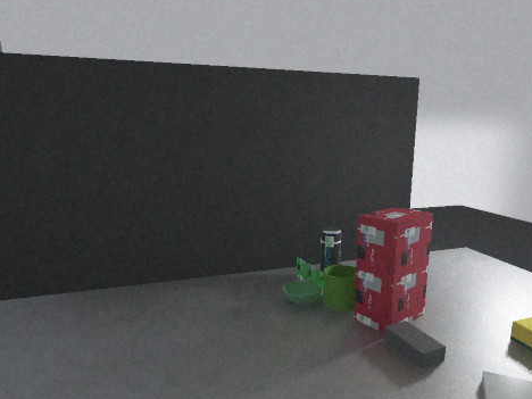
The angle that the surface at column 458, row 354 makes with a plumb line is 90 degrees.
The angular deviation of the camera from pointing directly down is 80 degrees.
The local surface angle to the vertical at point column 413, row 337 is 89 degrees.
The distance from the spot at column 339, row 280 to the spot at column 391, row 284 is 13.8 centimetres.
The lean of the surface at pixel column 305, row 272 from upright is 0 degrees.
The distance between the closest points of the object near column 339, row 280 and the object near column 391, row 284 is 2.8 centimetres.
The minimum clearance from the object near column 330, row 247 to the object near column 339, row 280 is 5.0 centimetres.
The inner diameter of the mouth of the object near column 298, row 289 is 8.5 centimetres.
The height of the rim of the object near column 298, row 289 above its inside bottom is 2.4 centimetres.
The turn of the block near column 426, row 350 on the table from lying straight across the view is 69 degrees.
